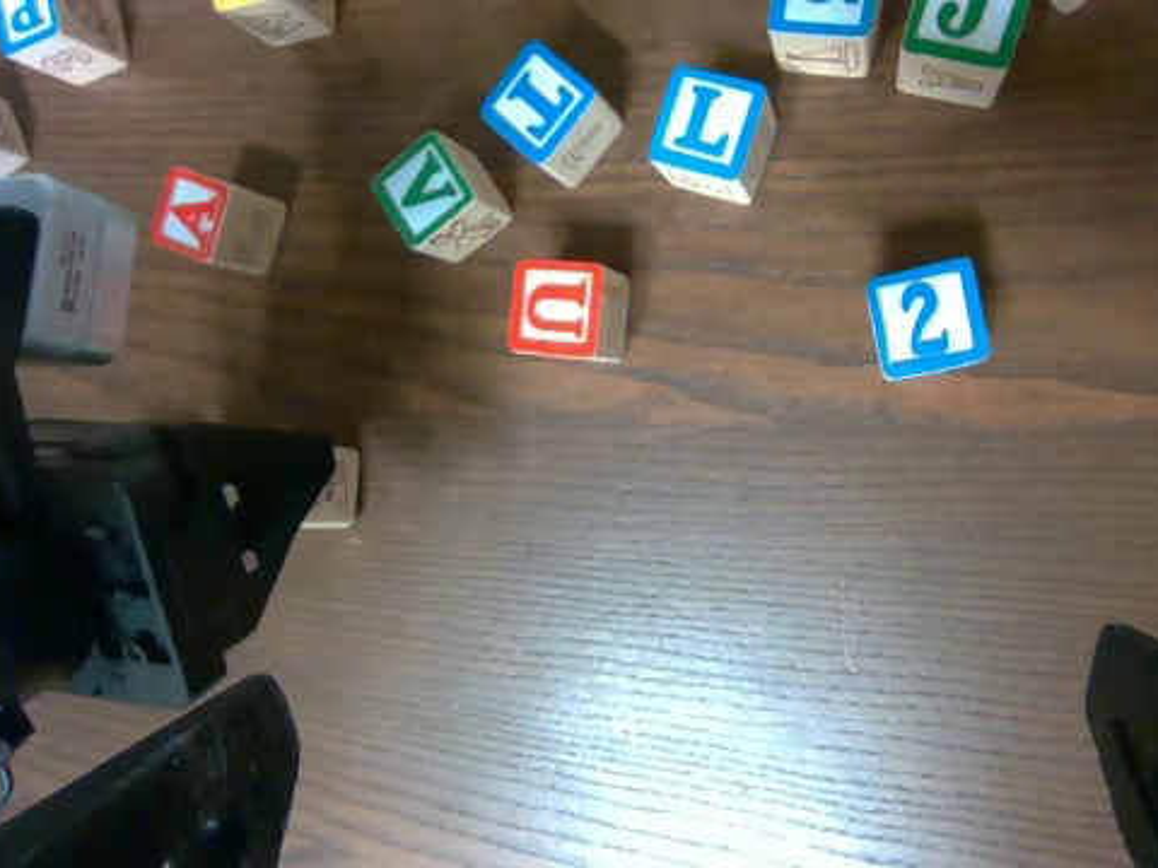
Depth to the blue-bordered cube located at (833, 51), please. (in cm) approx. 23.7 centimetres
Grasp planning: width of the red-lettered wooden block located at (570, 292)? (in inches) approx. 1.5 inches
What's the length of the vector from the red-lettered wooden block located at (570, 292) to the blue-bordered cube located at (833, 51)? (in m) approx. 0.109 metres
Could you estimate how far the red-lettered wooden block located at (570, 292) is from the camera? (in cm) approx. 24.8 centimetres
